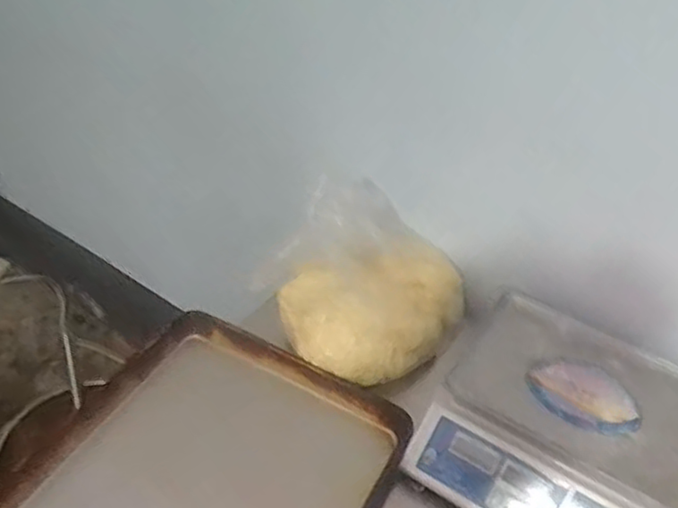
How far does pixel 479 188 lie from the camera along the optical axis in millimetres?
917

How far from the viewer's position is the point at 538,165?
883 mm

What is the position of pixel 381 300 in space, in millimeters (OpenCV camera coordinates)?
(57, 62, 943)

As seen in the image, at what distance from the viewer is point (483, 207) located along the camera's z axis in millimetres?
941

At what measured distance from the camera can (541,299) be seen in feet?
3.308

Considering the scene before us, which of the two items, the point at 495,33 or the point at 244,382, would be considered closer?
the point at 495,33

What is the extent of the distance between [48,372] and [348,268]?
1325mm

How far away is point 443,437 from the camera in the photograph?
0.915m

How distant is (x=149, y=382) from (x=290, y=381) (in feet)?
0.668

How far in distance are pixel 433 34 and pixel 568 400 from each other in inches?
19.54

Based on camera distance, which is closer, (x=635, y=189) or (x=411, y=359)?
(x=635, y=189)

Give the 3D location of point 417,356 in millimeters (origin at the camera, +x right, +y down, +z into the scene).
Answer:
(115, 150, 1028)

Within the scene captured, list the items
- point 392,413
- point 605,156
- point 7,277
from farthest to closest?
point 7,277 → point 392,413 → point 605,156

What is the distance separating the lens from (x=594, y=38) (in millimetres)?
761

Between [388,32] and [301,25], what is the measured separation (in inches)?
4.40

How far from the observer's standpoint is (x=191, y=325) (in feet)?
3.491

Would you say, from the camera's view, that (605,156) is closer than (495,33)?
No

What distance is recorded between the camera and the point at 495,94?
0.807 metres

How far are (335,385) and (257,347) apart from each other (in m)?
0.133

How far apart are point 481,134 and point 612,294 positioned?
308 mm

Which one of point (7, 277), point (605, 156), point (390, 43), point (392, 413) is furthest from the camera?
point (7, 277)

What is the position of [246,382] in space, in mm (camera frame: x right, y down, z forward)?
(-132, 184, 1001)

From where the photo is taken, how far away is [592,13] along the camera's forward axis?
0.741 meters
